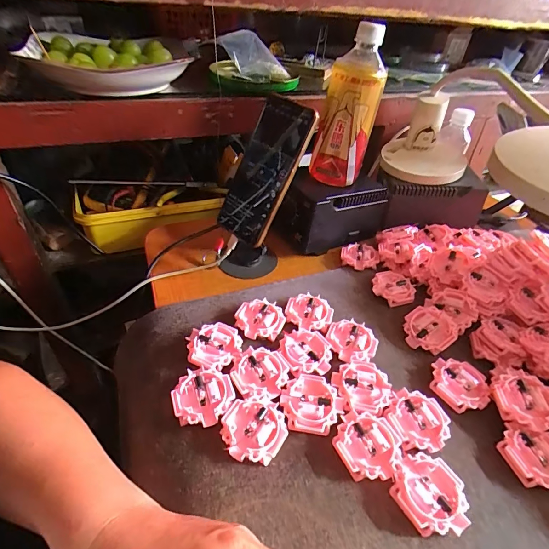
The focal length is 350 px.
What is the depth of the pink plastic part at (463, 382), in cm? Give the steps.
Edge pixels: (429, 387), (489, 387)
True size ≈ 5.9 cm
Size in pixels = 489 − 429 = 60 px
Distance from the camera = focal length × true size / size in pixels = 350 × 5.9 / 60 = 34.4 cm
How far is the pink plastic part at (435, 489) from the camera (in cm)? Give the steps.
Edge pixels: (424, 453), (424, 537)
True size ≈ 6.5 cm
Size in pixels = 537 − 453 = 84 px
Distance from the camera = focal length × true size / size in pixels = 350 × 6.5 / 84 = 27.1 cm
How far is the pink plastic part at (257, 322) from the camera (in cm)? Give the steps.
Edge pixels: (234, 318), (286, 318)
True size ≈ 5.8 cm
Size in pixels = 286 − 234 = 52 px
Distance from the camera = focal length × true size / size in pixels = 350 × 5.8 / 52 = 39.0 cm
